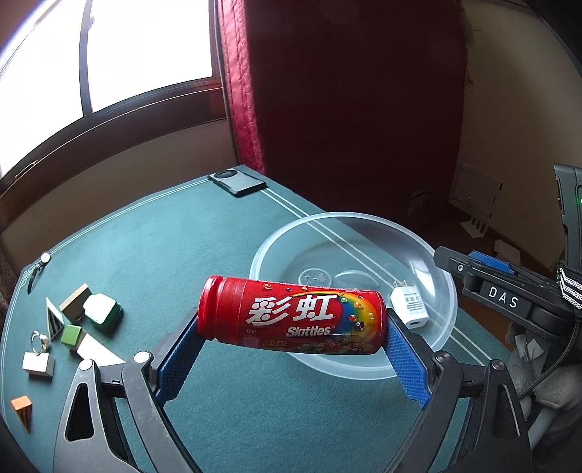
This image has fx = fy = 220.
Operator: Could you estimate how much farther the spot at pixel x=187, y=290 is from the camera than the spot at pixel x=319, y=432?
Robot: 0.117 meters.
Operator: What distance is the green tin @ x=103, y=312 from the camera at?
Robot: 0.189 meters.
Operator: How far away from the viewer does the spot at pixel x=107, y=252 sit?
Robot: 0.305 meters.
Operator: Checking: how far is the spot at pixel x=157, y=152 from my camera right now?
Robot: 0.550 meters.
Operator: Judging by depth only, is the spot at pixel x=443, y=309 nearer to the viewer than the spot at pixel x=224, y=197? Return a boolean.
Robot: True
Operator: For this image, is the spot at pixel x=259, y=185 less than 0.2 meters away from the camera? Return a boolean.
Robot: False
